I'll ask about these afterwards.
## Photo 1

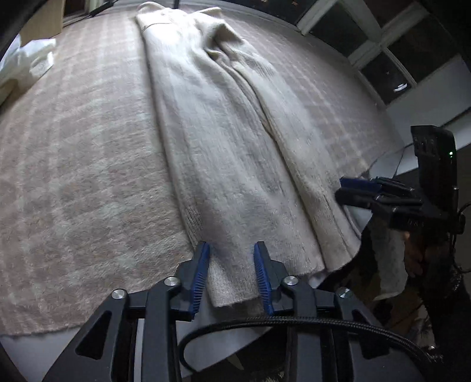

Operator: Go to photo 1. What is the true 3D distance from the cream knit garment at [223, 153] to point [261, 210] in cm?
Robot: 5.8 centimetres
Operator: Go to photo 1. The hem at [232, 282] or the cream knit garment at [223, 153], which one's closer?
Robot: the hem
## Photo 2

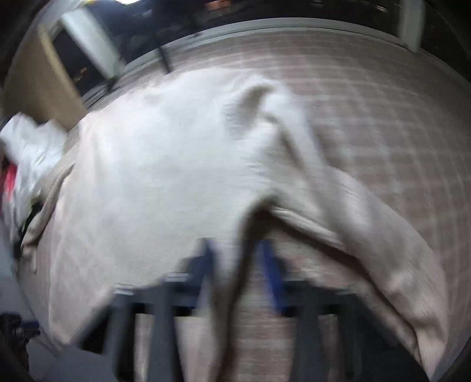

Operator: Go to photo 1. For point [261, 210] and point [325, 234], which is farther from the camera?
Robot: point [325, 234]
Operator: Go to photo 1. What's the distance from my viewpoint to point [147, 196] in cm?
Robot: 12.9 centimetres
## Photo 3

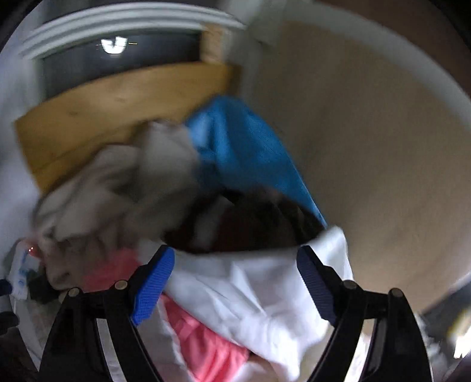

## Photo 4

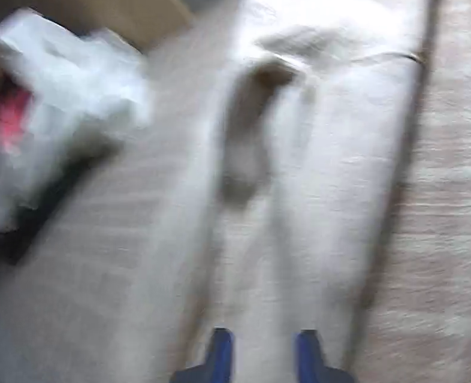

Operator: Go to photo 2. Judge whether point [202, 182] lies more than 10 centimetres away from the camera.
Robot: yes
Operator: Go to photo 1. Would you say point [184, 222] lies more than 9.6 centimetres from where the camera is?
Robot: yes
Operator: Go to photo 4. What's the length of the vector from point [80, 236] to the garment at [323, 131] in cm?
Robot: 32.5 centimetres
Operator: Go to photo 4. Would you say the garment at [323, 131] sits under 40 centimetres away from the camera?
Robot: yes
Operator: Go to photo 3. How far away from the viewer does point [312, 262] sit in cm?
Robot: 9.0 centimetres
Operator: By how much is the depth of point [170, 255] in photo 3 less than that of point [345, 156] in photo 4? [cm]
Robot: 9.3 centimetres
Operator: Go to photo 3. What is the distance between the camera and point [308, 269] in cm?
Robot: 9.1 centimetres
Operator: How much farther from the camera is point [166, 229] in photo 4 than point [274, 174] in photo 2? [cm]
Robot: 14.8 centimetres
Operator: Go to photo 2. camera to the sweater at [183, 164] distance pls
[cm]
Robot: 18.0 centimetres
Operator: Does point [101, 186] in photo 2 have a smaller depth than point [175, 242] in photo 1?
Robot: no
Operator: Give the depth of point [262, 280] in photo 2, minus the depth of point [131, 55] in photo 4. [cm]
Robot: -48.4 centimetres
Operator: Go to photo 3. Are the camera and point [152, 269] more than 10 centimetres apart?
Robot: no
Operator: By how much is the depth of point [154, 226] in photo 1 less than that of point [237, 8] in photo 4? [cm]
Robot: 34.7 centimetres
